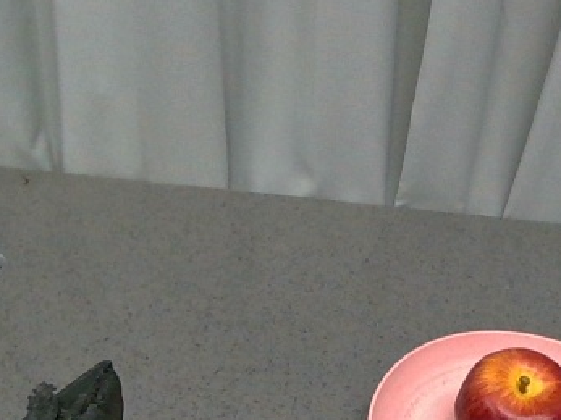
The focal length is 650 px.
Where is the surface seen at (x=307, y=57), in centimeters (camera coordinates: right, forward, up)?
(3.0, 70.3, 16.1)

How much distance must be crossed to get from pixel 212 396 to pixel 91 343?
122 millimetres

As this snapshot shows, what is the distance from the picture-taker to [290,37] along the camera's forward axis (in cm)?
69.9

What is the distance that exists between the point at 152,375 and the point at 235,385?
0.07 meters

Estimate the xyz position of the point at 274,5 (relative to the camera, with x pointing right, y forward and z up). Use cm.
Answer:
(-0.5, 68.8, 21.0)

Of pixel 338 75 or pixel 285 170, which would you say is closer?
pixel 338 75

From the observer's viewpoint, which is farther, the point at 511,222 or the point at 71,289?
the point at 511,222

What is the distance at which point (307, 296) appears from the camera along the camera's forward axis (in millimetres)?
595

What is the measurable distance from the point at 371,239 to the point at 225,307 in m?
0.19

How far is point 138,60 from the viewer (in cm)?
73.8

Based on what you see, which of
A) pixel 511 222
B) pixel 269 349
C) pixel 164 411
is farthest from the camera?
pixel 511 222

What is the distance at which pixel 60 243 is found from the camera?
0.68 meters

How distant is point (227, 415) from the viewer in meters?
0.46

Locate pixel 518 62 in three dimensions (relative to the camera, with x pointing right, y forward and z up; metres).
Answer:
(0.245, 0.663, 0.152)

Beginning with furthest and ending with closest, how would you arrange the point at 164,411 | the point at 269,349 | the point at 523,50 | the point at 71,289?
the point at 523,50
the point at 71,289
the point at 269,349
the point at 164,411

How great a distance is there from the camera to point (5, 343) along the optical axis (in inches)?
21.22

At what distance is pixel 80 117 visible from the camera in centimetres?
78.6

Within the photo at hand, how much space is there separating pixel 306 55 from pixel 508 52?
0.21m

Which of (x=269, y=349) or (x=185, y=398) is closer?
(x=185, y=398)

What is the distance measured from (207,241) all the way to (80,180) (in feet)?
0.71

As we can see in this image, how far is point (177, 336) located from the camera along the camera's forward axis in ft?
1.79

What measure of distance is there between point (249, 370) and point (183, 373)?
0.05 metres

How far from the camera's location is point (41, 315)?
22.49 inches
